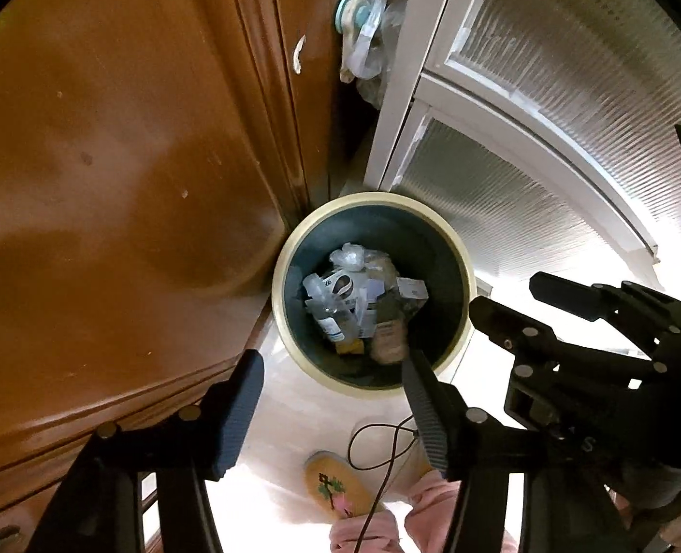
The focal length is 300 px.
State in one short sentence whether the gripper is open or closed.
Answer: The gripper is open.
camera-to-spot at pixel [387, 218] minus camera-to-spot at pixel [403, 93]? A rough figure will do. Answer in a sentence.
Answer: The spot at pixel [387, 218] is farther by 7 inches.
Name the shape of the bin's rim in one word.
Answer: Round
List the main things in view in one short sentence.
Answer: In view are a bin with discarded items inside, brown wooden furniture, a pale-framed ribbed panel, a black cable, a person's feet in yellowish slippers, and black gripper parts.
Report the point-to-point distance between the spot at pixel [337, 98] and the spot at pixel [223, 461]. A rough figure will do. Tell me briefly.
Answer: Roughly 11 inches.
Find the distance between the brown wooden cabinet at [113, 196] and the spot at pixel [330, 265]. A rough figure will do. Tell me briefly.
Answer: Straight line: 15 inches.
